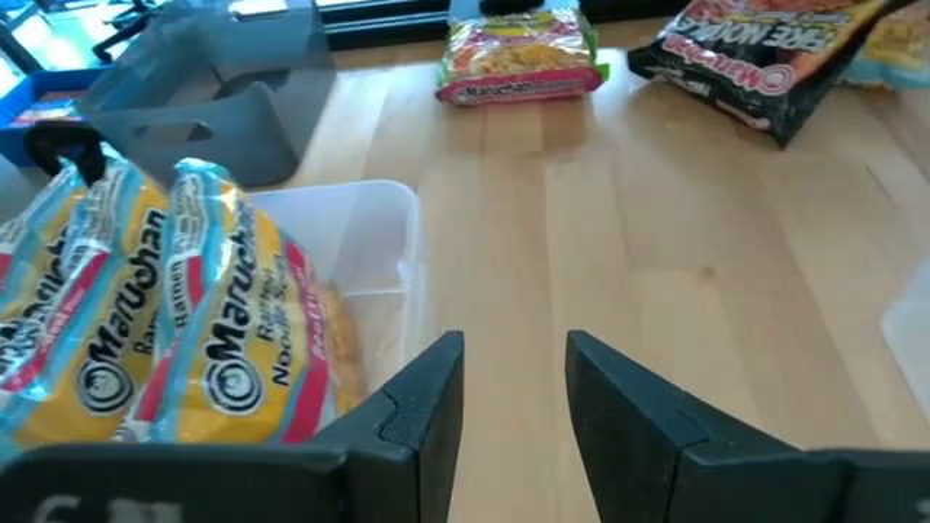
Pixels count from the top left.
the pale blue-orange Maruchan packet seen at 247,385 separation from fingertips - 11.1 cm
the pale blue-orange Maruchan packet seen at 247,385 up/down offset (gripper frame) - down by 4.3 cm
